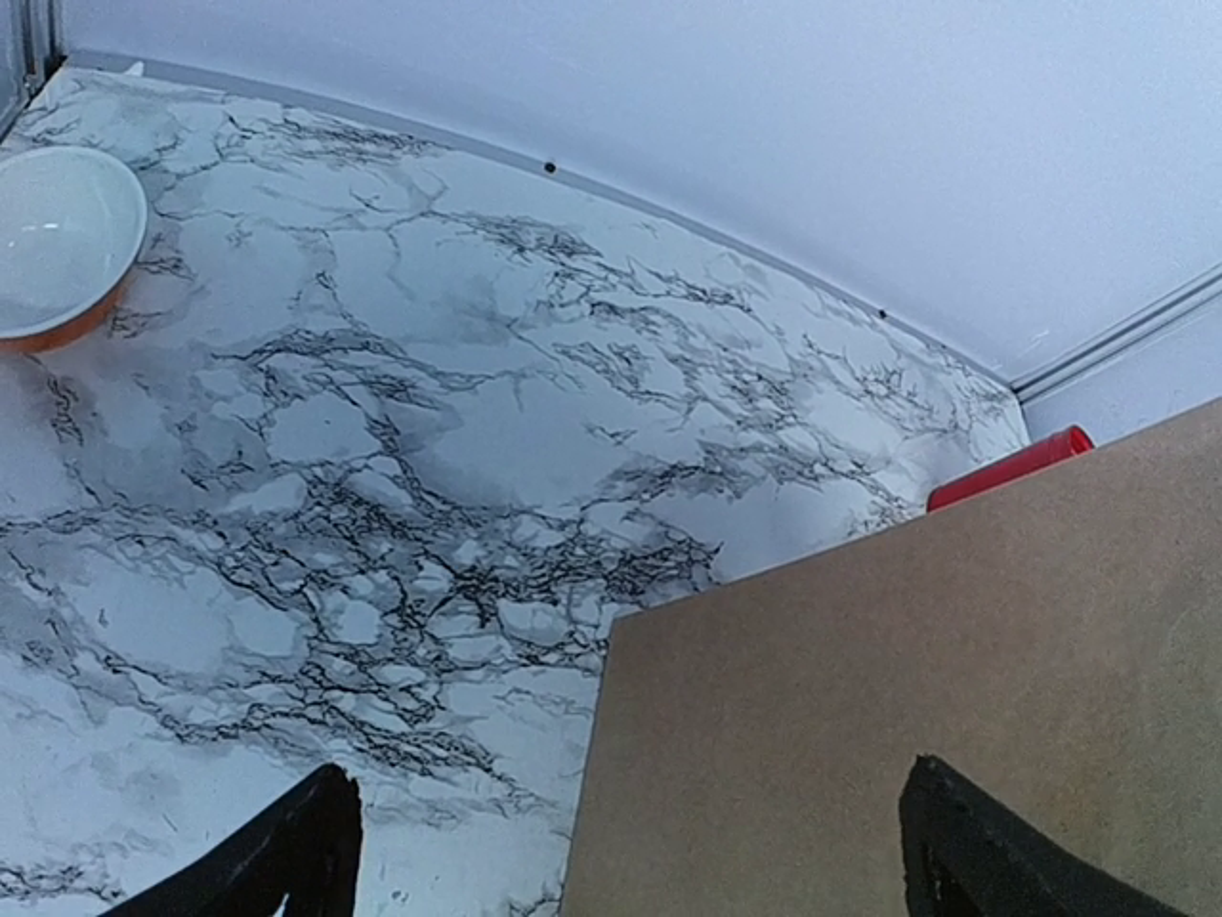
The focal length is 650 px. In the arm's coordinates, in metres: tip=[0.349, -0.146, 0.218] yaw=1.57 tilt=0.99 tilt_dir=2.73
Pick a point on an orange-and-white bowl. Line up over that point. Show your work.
Orange-and-white bowl: at (73, 285)
Spot straight below the gripper: (388, 765)
Gap right in the image ≈ -0.205 m
Gap up in the image ≈ 0.196 m
Image right, in the arm's axes = (cos(yaw), sin(yaw)) = (cos(1.57), sin(1.57)) = (0.001, 1.000)
Image up, in the arm's axes = (-sin(yaw), cos(yaw)) = (-1.000, 0.001)
Move = gap right · image right + gap up · image up = -0.205 · (0.001, 1.000) + 0.196 · (-1.000, 0.001) = (-0.196, -0.205) m
New position = tip + move = (0.349, -0.146) + (-0.196, -0.205) = (0.153, -0.351) m
Length of the move = √((-0.196)² + (-0.205)²) = 0.284 m
Lined up before moving (within 0.02 m)? 0.284 ≥ 0.02, so no
